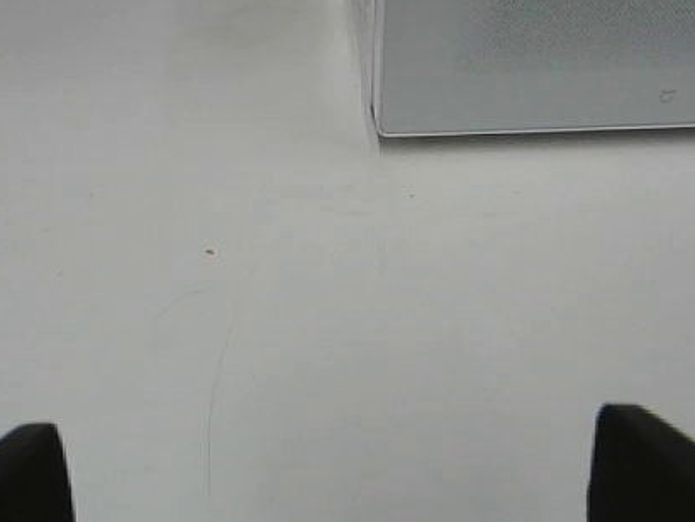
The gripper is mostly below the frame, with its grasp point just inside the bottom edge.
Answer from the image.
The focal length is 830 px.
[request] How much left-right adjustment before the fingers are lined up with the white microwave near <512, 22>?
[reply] 107 mm to the right
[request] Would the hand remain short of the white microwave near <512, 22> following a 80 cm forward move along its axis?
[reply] Nope
